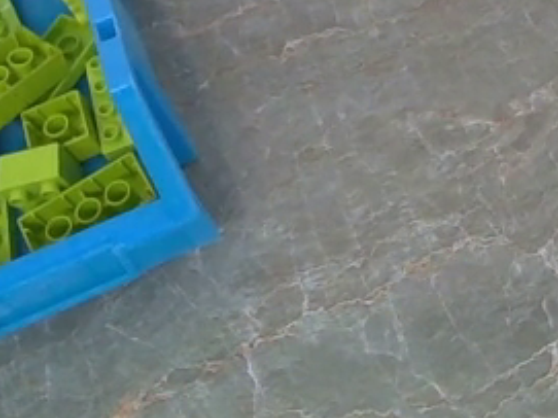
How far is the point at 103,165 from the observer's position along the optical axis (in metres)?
0.441

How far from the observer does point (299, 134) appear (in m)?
0.430

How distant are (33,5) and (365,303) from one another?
280 millimetres

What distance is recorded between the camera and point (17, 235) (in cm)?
43.6

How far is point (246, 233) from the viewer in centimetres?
41.4

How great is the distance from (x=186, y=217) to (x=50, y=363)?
10.9 cm

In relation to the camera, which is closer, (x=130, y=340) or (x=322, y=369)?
(x=322, y=369)

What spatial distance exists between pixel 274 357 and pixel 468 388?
0.292 feet

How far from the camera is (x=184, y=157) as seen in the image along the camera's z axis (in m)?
0.432

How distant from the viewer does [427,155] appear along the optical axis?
1.338 ft

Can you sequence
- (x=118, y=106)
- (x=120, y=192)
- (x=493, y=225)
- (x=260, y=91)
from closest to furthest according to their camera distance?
1. (x=118, y=106)
2. (x=493, y=225)
3. (x=120, y=192)
4. (x=260, y=91)

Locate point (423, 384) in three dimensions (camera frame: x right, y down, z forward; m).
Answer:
(0.064, 0.077, 0.365)

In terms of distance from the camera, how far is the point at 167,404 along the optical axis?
389 millimetres

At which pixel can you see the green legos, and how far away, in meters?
[33, 176], 0.414 meters

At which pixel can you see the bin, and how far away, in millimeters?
[19,283], 368 millimeters

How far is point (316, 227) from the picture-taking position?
40.6 cm

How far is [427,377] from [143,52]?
227 mm

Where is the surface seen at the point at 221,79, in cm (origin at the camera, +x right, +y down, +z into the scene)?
(-3.2, -7.3, 45.6)

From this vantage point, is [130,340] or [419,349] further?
[130,340]
